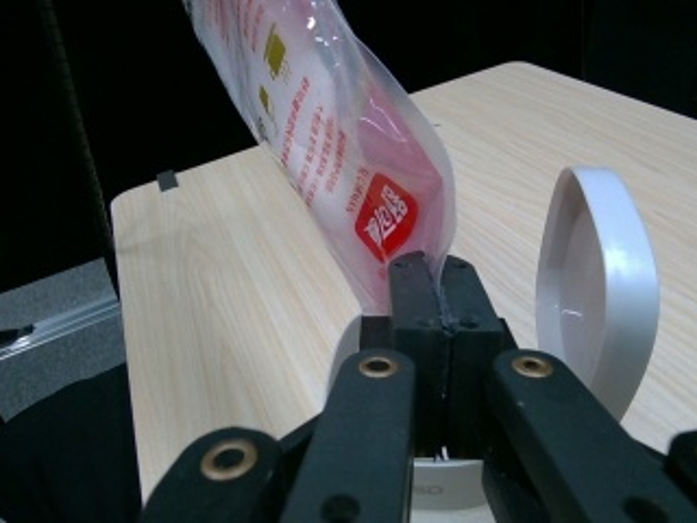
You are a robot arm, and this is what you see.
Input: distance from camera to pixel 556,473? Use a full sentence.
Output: The camera sees pixel 556,473 at a depth of 5.1 cm.
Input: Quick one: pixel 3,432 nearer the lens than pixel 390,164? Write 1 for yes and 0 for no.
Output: 0
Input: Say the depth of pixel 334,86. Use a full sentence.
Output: By my estimate, pixel 334,86 is 14.4 cm from the camera.
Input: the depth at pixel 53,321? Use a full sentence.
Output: The camera sees pixel 53,321 at a depth of 137.7 cm.
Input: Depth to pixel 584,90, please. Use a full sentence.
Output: The camera is separated from pixel 584,90 by 57.7 cm.
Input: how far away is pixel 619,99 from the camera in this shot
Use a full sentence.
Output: Looking through the camera, pixel 619,99 is about 54.4 cm away.
